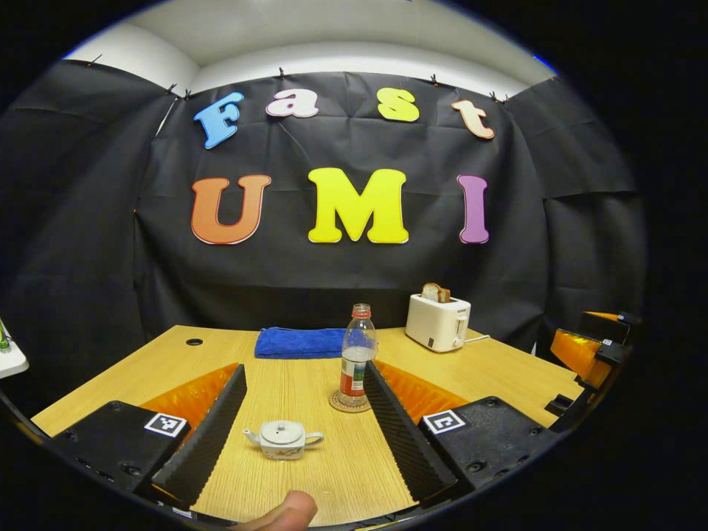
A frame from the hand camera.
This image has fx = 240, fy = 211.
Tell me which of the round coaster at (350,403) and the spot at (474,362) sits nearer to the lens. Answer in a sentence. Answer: The round coaster at (350,403) is the nearer one.
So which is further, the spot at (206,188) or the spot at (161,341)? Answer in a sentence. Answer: That would be the spot at (206,188).
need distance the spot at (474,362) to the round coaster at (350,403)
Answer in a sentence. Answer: I get 0.371 meters.
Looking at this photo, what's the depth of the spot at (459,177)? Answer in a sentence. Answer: Its depth is about 0.795 meters.
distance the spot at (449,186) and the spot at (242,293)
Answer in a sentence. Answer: I get 0.863 meters.
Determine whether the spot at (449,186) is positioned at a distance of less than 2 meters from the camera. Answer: yep
